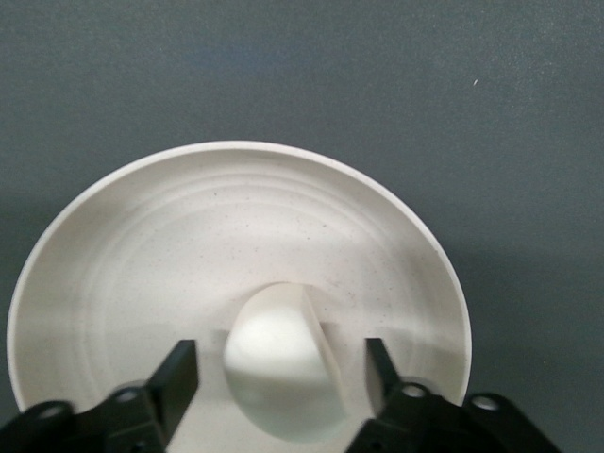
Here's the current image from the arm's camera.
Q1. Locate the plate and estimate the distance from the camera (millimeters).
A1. column 189, row 236, 164mm

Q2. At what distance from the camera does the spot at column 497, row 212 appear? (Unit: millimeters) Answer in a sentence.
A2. The depth of the spot at column 497, row 212 is 174mm.

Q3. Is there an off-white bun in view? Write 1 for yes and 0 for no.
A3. 1

